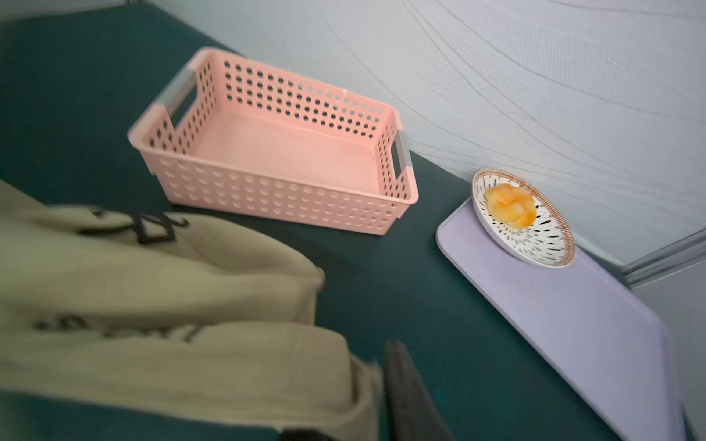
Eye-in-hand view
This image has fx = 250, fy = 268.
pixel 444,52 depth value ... 17.2 inches
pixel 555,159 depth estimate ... 18.4 inches
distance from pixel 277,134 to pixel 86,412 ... 14.9 inches
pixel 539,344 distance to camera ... 14.1 inches
